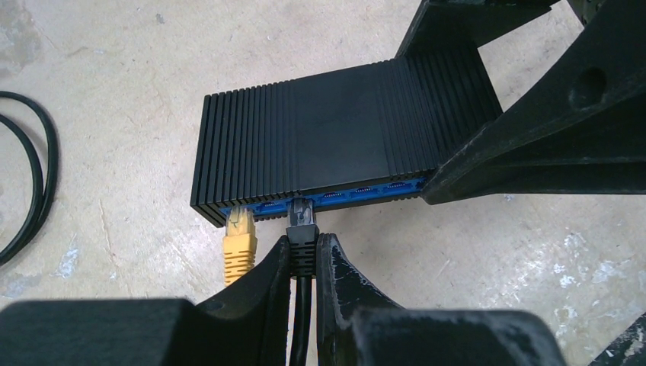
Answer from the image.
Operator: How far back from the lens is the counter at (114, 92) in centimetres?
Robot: Looks like 24.5 cm.
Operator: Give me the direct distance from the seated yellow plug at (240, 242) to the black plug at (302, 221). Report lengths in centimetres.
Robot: About 2.8 cm, straight-line.
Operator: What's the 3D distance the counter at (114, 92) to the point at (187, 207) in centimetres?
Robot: Somewhere around 11.0 cm.
